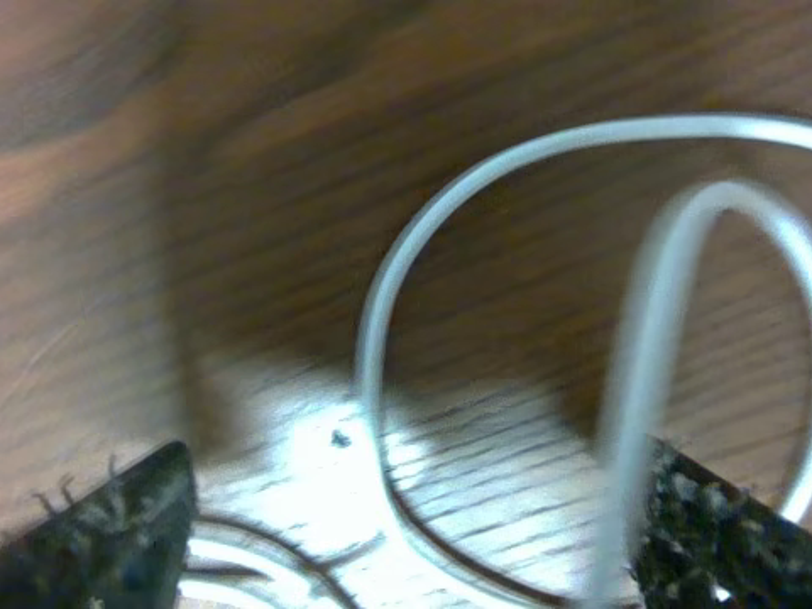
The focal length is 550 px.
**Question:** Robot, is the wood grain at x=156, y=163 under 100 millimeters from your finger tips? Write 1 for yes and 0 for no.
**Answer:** 1

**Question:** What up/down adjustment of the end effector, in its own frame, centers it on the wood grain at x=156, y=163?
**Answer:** up by 55 millimeters

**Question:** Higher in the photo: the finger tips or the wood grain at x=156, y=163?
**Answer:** the wood grain at x=156, y=163

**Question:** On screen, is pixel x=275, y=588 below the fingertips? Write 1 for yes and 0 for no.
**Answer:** 1

